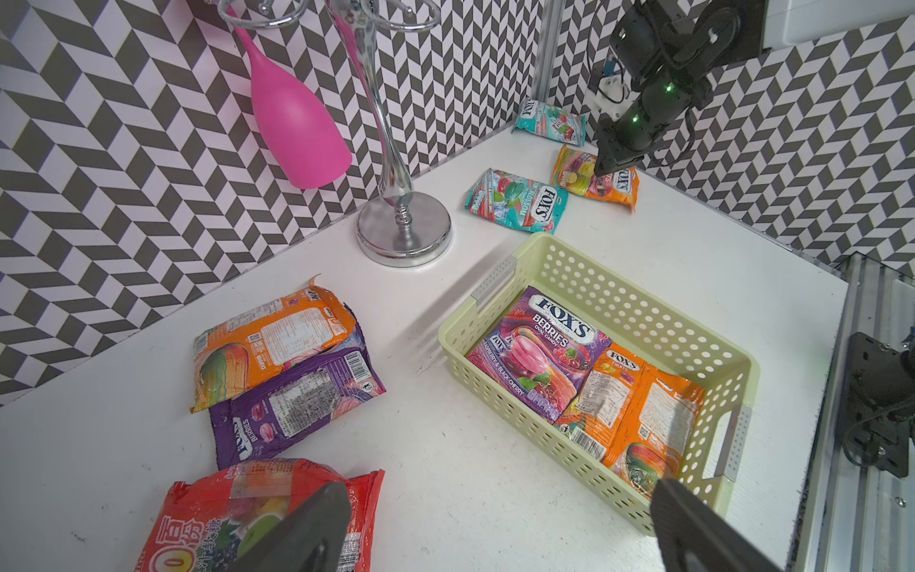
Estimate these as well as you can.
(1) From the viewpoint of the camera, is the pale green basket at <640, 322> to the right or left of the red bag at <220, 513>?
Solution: Right.
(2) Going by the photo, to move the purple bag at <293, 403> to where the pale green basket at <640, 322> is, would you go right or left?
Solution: Right.
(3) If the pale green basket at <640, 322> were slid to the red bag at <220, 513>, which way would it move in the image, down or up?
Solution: Down.
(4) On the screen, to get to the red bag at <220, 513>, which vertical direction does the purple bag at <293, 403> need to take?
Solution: Down.
